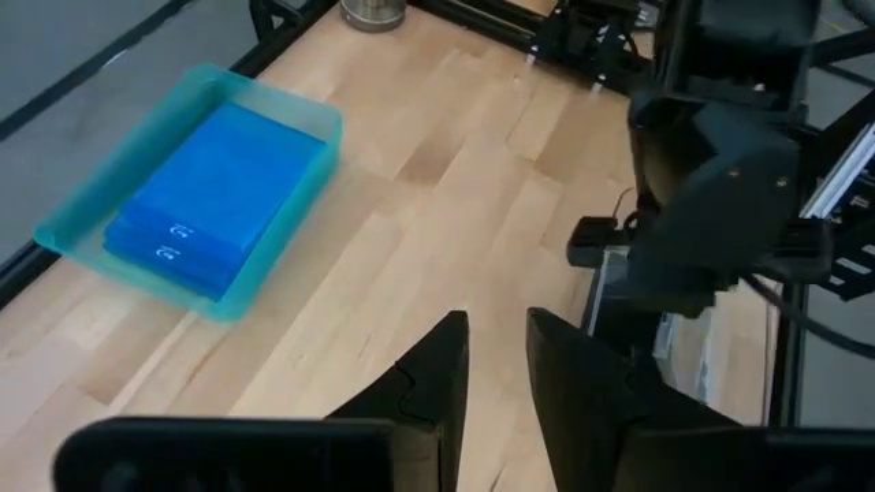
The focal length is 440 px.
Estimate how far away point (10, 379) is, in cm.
38.7
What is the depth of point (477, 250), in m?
0.508
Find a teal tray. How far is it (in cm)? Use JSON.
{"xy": [69, 233], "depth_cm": 42.3}
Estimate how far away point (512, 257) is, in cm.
51.0
